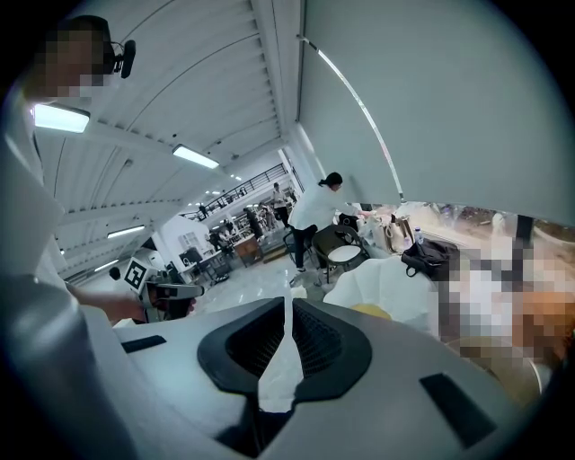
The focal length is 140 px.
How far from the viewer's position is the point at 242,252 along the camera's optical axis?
3.814 meters

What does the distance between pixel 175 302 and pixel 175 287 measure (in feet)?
0.119

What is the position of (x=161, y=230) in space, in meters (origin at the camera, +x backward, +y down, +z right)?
(-3.747, -0.072, -4.424)

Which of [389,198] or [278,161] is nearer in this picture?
[389,198]

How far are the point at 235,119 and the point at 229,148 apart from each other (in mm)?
907

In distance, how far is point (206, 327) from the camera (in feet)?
0.197

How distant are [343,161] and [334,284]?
1566 mm

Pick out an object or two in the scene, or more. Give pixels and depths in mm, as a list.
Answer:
- seat (396, 287): 652 mm

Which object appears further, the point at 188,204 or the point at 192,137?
the point at 188,204

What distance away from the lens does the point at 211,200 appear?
411.0 cm

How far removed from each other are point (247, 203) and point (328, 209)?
3213mm

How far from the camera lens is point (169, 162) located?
6.312ft

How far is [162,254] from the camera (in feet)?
12.240

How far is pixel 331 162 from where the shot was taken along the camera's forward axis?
1.949 m

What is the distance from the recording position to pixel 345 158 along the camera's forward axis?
4.795ft

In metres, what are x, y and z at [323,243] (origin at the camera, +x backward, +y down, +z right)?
(-1.605, 0.139, 0.440)

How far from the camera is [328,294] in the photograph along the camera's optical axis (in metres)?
1.123

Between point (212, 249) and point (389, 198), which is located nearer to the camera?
point (389, 198)
